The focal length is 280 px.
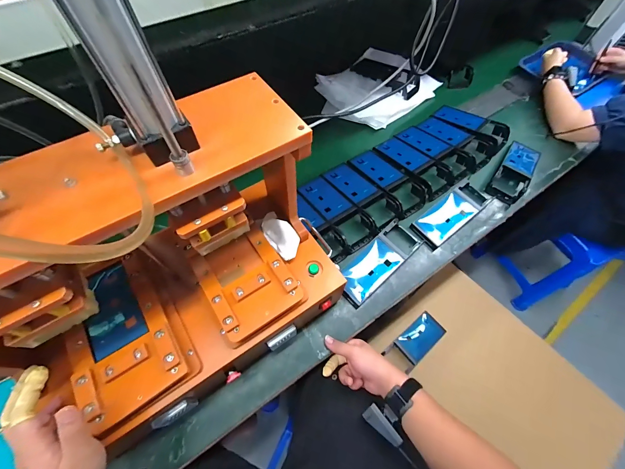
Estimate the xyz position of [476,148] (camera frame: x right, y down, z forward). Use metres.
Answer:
(0.452, -0.235, 0.763)

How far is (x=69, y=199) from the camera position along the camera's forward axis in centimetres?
23.8

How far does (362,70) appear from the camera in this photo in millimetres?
893

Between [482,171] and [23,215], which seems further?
[482,171]

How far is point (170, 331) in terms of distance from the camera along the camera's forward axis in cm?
37.7

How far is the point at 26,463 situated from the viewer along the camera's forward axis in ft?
0.923

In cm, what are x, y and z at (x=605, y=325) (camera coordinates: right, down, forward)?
(165.4, 51.3, 156.8)

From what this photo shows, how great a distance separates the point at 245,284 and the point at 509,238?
4.062ft

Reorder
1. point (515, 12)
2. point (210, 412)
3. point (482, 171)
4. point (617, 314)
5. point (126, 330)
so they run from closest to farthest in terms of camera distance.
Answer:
1. point (126, 330)
2. point (210, 412)
3. point (482, 171)
4. point (515, 12)
5. point (617, 314)

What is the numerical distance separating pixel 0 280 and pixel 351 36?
1.519m

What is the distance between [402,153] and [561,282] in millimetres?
942

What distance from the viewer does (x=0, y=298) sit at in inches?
9.66

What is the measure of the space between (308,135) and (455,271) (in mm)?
807

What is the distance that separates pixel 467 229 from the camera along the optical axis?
652mm

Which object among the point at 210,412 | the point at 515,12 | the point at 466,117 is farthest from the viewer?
the point at 515,12

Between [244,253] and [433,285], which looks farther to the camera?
[433,285]

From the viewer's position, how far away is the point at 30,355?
335mm

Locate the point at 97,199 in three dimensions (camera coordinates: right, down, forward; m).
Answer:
(-0.184, -0.030, 0.238)

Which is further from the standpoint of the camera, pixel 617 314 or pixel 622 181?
pixel 617 314

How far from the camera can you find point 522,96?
912 mm

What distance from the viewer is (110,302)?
0.402 metres

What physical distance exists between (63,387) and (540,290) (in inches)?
60.98

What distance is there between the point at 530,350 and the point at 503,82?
34.65 inches
